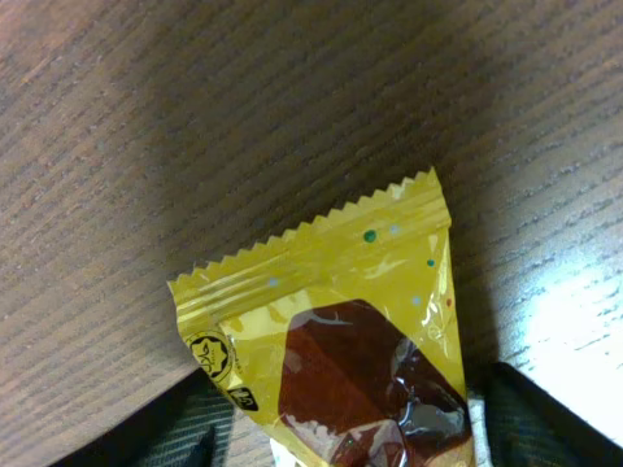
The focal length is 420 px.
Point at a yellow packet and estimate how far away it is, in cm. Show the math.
Position in the image: (317, 318)
Edge pixels: (188, 344), (455, 317)
Size in pixels = sqrt((455 - 188)**2 + (344 - 317)**2) = 268 px
Actual size ~ 4.9 cm
Distance = focal length * actual size / size in pixels = 420 * 4.9 / 268 = 7.7 cm
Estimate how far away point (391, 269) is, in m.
0.074
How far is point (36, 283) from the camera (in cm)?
10.5
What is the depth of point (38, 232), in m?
0.101
